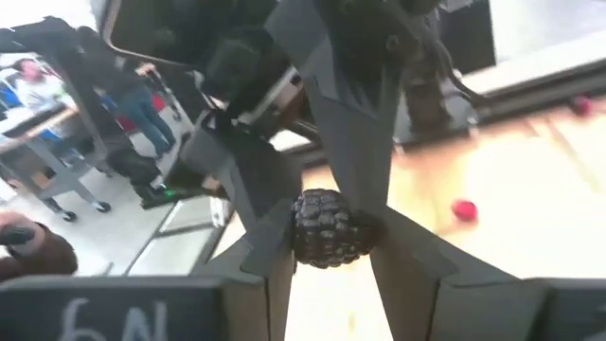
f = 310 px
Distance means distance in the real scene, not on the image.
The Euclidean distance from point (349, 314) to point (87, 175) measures 4596 millimeters.
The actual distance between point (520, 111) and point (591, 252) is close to 246 millimeters.
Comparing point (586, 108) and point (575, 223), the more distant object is point (586, 108).
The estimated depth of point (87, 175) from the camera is 3918 millimeters.
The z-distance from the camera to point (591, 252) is 261 millimeters.
